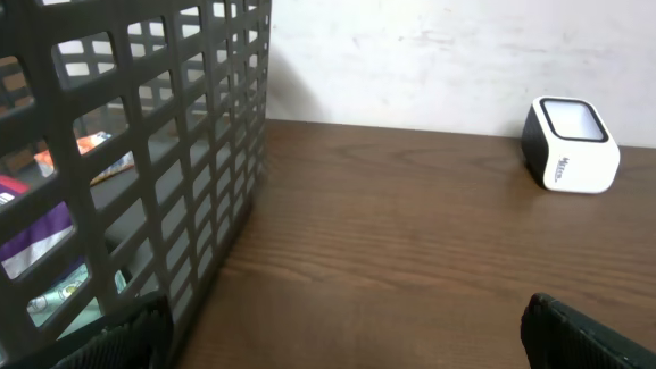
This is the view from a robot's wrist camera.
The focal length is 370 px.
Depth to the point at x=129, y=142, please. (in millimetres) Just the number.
150

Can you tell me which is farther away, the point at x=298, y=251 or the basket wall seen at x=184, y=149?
point at x=298, y=251

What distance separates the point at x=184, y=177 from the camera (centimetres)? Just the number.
21

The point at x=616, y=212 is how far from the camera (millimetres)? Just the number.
420

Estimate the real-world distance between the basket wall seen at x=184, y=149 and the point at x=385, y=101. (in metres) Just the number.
0.44

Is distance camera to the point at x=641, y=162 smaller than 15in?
no

